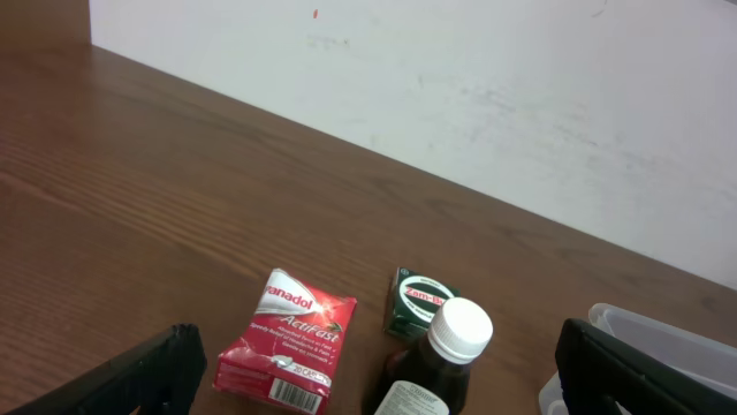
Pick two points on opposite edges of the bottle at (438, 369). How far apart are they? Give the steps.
True size ≈ 4.0 cm
Opposite edges: (404, 350), (467, 385)
Apparent size = √((467 − 404)² + (385 − 350)²) = 72 px
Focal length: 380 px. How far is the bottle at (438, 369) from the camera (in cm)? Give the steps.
Distance from the camera = focal length × true size / apparent size = 380 × 4.0 / 72 = 21.1 cm
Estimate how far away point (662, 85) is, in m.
0.517
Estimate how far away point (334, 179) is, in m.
0.510
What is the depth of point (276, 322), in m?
0.247
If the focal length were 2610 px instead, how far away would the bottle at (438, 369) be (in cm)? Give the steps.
Distance from the camera = focal length × true size / apparent size = 2610 × 4.0 / 72 = 145.0 cm
